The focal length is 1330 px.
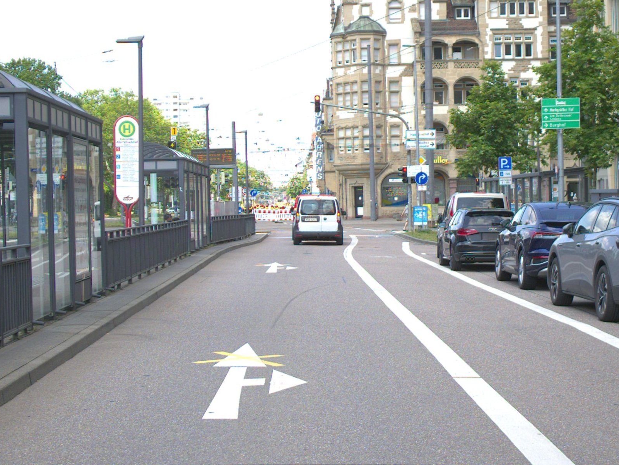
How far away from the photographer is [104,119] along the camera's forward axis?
18.5m

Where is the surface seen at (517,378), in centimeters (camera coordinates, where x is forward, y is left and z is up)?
(1162, -183, -127)

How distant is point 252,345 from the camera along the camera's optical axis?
46.3 ft

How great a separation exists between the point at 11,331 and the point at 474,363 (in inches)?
173

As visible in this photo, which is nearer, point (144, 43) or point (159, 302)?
point (159, 302)

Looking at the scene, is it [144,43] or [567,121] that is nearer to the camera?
[144,43]

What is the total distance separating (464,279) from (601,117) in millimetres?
14497

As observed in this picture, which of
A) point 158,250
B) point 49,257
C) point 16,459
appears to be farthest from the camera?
point 158,250

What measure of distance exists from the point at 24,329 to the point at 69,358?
1184 millimetres

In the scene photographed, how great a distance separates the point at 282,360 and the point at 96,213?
5.80m

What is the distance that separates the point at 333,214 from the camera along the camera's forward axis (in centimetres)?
4806

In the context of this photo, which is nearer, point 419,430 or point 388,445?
point 388,445

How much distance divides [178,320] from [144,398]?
6.74 m

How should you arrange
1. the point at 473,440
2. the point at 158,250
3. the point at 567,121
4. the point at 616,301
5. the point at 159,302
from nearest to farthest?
the point at 473,440 < the point at 616,301 < the point at 159,302 < the point at 158,250 < the point at 567,121

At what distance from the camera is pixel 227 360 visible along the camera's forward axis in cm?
1284

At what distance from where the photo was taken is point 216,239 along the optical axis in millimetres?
40539

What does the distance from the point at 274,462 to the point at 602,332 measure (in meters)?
8.62

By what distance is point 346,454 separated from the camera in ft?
26.5

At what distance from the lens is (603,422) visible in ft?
30.6

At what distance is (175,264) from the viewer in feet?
92.8

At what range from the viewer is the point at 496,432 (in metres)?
8.75

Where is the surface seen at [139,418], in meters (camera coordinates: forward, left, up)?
(9.46, 1.21, -1.31)

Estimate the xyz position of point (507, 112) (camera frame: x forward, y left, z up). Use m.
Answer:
(56.71, -8.49, 5.08)
